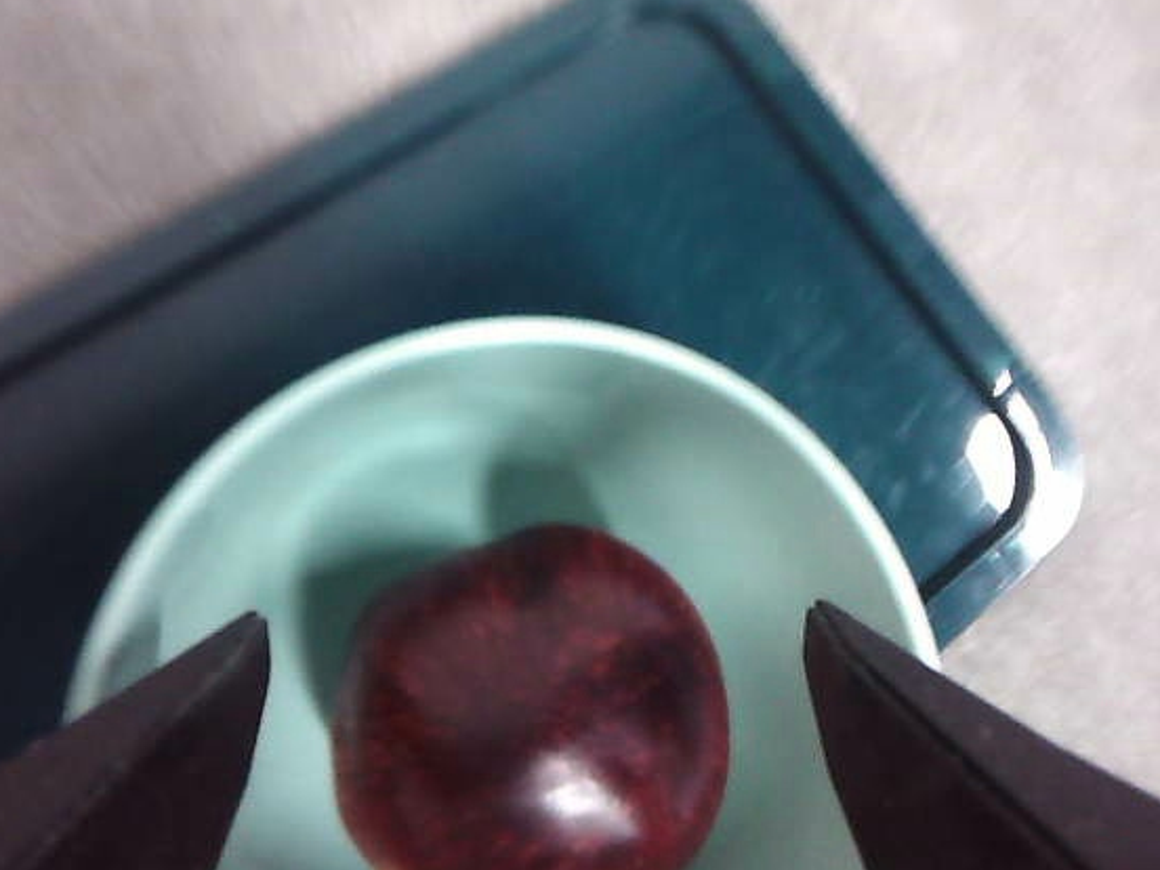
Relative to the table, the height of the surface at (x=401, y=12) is 0 mm.
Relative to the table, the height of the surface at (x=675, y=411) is 37 mm.
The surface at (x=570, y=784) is 62 mm above the table.
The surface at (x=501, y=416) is 16 mm above the table.
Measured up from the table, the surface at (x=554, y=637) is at 55 mm.
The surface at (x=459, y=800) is 57 mm above the table.
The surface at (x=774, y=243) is 0 mm above the table.
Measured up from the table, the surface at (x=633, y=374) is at 42 mm.
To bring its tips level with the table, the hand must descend 70 mm.
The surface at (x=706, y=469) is 32 mm above the table.
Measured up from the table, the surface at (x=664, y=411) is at 35 mm.
